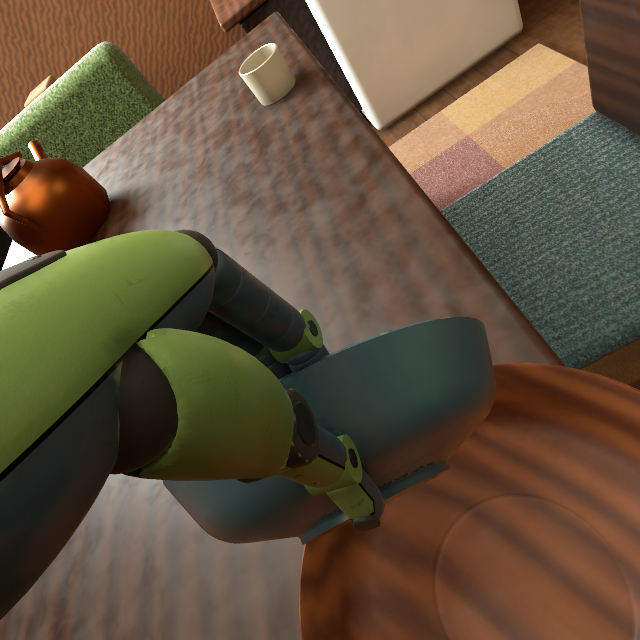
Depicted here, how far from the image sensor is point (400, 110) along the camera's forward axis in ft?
6.630

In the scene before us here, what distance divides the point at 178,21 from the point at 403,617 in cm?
258.2

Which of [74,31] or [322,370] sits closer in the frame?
[322,370]

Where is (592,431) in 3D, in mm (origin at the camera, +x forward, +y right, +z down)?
(326, 187, 77)

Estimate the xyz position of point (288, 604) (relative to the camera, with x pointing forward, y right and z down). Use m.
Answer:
(0.398, -0.026, 0.239)

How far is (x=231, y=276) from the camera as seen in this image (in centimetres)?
13.6

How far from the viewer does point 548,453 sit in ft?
1.120

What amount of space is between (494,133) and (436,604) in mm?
1685

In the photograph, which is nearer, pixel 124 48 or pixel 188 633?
pixel 188 633

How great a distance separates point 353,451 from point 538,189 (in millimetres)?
895

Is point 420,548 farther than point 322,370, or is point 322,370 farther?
point 420,548

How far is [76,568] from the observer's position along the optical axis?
0.547 m

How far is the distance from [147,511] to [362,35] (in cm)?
182.5

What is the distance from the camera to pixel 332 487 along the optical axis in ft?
0.520

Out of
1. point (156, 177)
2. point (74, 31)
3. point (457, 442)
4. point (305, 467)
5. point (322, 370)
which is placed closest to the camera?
point (305, 467)

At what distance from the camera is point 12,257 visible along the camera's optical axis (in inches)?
51.36

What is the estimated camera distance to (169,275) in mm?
98

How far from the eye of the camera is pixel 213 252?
13.2cm

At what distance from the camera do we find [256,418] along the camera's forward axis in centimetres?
9.6

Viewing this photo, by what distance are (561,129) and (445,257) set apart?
132.2cm

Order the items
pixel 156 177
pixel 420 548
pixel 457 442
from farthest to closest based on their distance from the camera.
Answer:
pixel 156 177, pixel 420 548, pixel 457 442

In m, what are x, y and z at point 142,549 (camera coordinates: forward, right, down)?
(0.511, -0.192, 0.248)

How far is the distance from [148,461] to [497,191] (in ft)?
3.274
